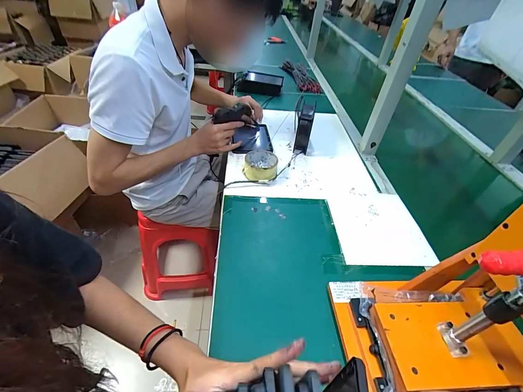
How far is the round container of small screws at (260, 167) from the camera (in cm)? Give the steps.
Endpoints: (243, 164), (277, 164)
Real size ≈ 8.8 cm
Size in the image = 277 − 243 = 34 px
Focal length ≈ 260 px
Depth = focal length × real size / size in the image = 260 × 8.8 / 34 = 67.3 cm
